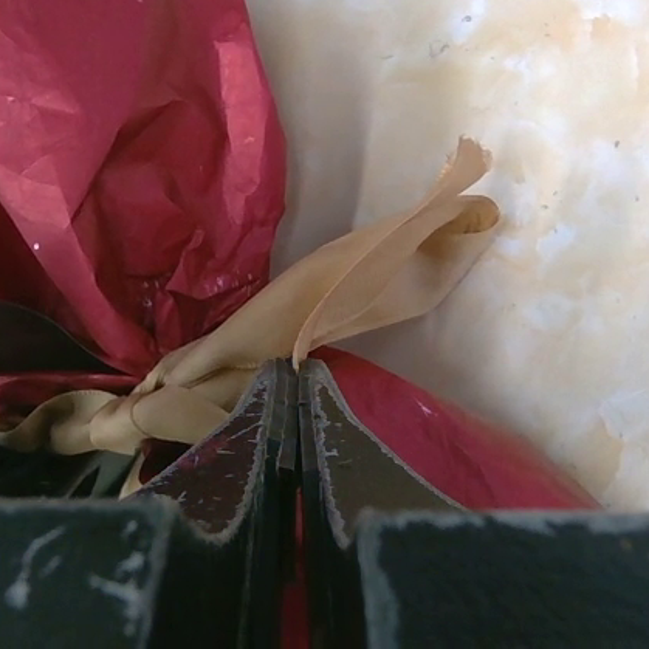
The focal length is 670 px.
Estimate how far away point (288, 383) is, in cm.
12.5
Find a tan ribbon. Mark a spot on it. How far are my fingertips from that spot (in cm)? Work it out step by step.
Where the fingertips would meet: pixel (297, 374), depth ≈ 14.9 cm
Tan ribbon: pixel (375, 278), depth ≈ 17.6 cm
Ahead = object depth - fingertip depth = 17.6 - 14.9 = 2.7 cm
Right of the fingertips ≈ 2.0 cm
Down from the fingertips ≈ -2.1 cm
Distance = √(ahead² + right² + down²) = √(2.7² + 2.0² + (-2.1)²) = 4.0 cm
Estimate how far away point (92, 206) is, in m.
0.163
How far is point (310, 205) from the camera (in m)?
0.237
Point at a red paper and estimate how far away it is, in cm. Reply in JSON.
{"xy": [11, 146], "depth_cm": 15.4}
